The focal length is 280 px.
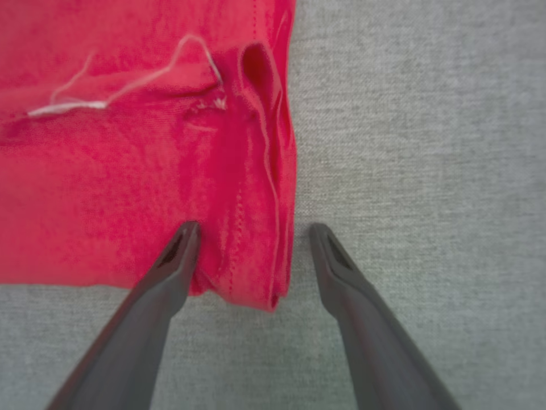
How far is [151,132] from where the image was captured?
0.092 meters

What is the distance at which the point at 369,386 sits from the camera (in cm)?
6.3

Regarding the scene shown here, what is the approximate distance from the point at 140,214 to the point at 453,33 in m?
0.120

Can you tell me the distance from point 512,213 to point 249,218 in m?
0.085

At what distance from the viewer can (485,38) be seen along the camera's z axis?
0.094m

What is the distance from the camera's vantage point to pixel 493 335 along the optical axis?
0.099 m

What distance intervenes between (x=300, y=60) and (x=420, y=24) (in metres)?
0.040

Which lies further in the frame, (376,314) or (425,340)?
(425,340)

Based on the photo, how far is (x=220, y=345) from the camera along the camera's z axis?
100mm

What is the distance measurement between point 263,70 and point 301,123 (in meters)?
0.020

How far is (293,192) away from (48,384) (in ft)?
0.400

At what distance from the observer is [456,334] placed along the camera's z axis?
3.89 inches

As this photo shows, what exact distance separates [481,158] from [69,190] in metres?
0.140

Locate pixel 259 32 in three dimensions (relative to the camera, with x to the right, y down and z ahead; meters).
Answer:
(-0.004, -0.056, 0.090)

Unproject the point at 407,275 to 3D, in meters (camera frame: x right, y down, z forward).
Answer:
(0.044, 0.023, 0.097)

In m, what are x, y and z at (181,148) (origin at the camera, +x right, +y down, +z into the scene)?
(-0.031, -0.019, 0.094)

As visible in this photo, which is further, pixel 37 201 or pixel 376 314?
pixel 37 201

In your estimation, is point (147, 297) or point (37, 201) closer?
point (147, 297)

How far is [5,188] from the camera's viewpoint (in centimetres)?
9.1

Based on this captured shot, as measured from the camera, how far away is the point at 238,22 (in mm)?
89

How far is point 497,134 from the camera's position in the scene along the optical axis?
9.5 cm
